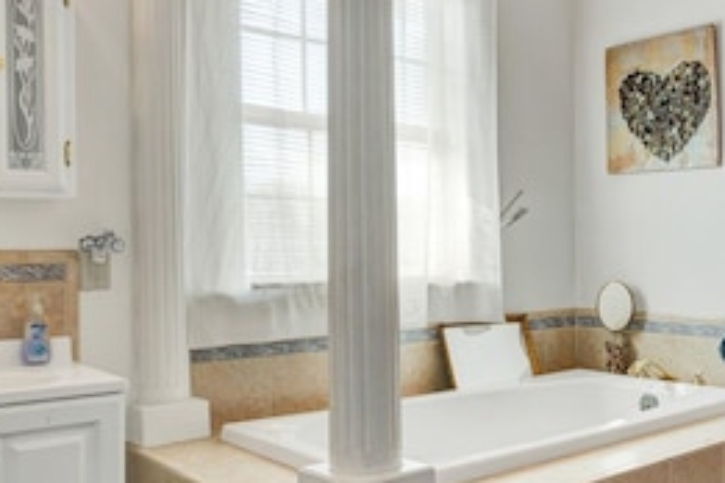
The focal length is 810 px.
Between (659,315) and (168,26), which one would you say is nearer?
(168,26)

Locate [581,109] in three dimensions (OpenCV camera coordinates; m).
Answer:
(1.00, -0.60, 3.54)

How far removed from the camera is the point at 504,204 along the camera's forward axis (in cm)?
335

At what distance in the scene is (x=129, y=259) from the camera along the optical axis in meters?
2.53

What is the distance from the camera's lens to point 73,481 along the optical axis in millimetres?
1974

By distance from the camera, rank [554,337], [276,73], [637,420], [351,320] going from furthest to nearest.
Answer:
1. [554,337]
2. [276,73]
3. [637,420]
4. [351,320]

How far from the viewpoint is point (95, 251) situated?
2.46m

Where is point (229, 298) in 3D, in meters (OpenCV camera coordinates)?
(-0.39, 0.18, 2.68)

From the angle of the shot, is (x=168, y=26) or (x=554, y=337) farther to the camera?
(x=554, y=337)

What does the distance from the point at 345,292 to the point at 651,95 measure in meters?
2.12

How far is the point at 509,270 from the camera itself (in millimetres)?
3351

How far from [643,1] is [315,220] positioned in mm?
1709

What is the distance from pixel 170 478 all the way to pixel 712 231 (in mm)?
2103

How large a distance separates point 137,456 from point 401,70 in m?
1.57

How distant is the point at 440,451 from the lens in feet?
9.13

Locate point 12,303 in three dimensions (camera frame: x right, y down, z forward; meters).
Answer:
(-0.88, 0.17, 2.37)

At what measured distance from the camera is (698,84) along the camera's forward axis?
3030 millimetres

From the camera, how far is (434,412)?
9.20 ft

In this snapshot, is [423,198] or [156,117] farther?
[423,198]

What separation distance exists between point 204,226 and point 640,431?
1452 mm

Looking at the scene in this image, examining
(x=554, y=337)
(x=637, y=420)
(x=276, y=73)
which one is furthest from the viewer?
(x=554, y=337)

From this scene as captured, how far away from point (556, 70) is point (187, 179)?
1.77 metres

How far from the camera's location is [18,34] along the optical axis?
2.30 metres
